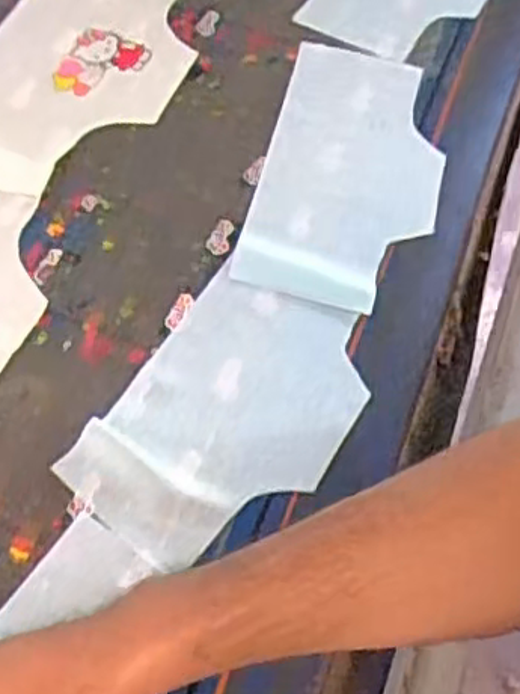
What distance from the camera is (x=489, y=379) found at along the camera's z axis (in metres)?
0.622

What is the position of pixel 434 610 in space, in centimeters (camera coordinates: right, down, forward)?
(7.9, 11.9, 39.0)

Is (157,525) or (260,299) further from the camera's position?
(260,299)

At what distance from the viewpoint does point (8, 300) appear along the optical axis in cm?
61.3

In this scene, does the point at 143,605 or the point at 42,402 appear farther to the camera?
the point at 42,402

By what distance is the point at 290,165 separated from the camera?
71.6cm

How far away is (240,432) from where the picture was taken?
0.572 meters

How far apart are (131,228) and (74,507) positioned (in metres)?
0.245

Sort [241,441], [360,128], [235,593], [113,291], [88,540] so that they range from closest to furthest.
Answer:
[235,593] → [88,540] → [241,441] → [113,291] → [360,128]

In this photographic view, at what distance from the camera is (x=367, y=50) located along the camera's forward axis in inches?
32.00

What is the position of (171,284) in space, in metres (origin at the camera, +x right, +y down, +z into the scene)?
(-0.065, -0.045, 0.639)

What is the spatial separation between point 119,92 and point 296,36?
0.587 feet

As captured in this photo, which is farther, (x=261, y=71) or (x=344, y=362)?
(x=261, y=71)

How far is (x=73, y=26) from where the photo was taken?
839 millimetres

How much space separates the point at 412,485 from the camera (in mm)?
404

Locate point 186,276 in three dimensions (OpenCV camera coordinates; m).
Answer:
(-0.055, -0.051, 0.643)

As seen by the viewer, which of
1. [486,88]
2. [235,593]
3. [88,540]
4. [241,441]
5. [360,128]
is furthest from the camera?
[486,88]

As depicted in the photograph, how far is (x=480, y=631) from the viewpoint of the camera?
0.395 metres

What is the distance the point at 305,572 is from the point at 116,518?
0.178 m

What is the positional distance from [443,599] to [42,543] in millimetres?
245

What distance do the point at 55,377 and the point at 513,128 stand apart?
1.637 feet

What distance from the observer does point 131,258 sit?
0.656 metres

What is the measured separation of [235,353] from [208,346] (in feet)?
0.065
